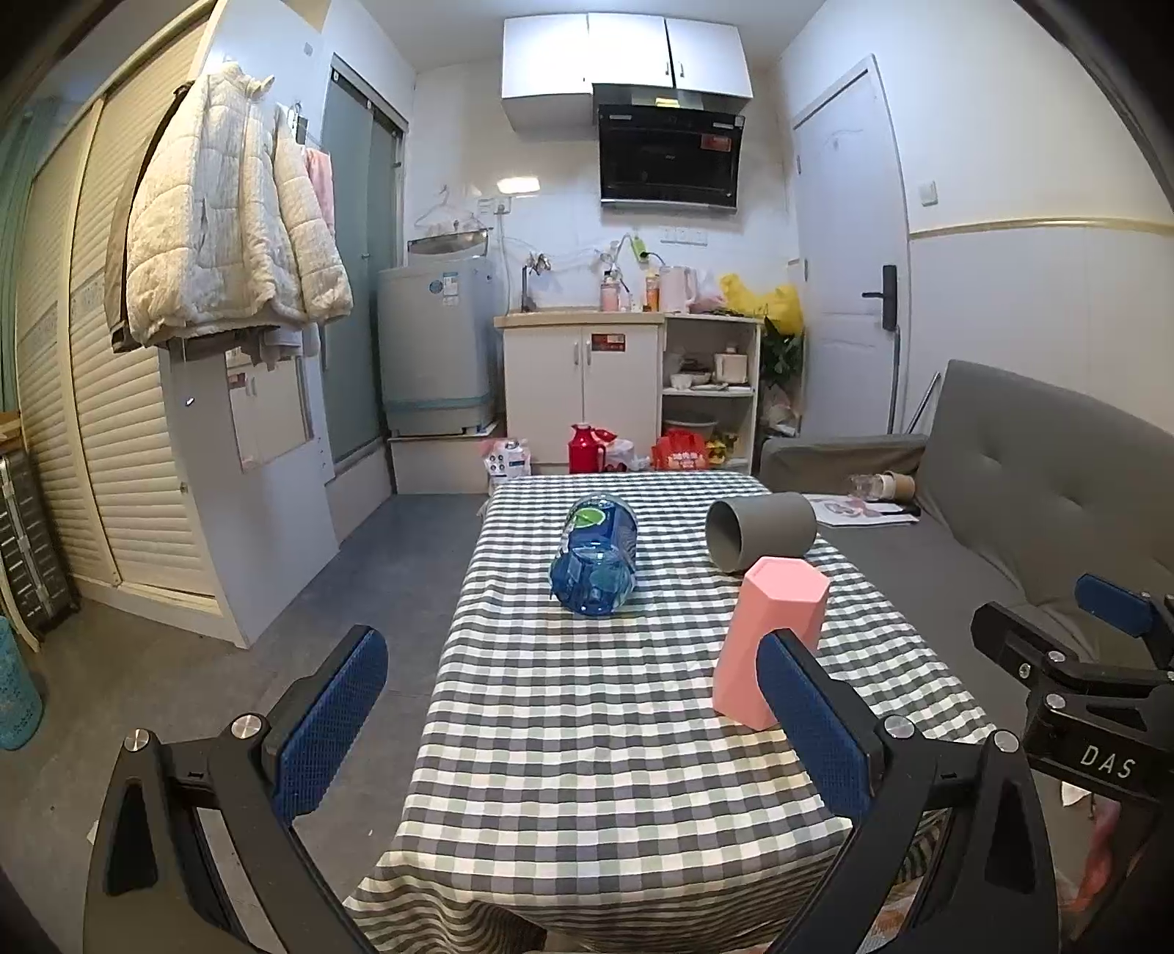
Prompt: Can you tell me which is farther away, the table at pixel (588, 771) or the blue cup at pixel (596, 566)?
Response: Looks like the blue cup.

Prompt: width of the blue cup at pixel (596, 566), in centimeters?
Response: 6.2 cm, roughly.

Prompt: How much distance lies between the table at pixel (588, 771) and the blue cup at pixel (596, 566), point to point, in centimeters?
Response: It's about 16.0 cm.

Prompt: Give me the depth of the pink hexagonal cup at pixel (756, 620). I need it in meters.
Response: Somewhere near 0.227 m.

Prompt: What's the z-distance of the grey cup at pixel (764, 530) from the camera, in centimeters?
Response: Looks like 38.8 cm.

